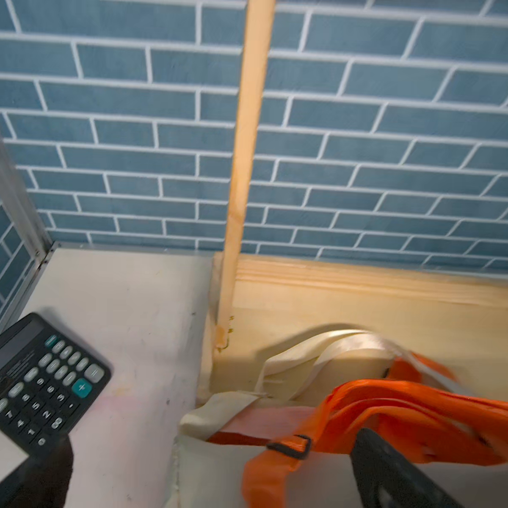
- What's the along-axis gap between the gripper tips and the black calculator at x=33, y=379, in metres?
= 0.195
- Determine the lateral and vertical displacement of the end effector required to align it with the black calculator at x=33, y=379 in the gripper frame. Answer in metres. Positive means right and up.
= -0.220, -0.181
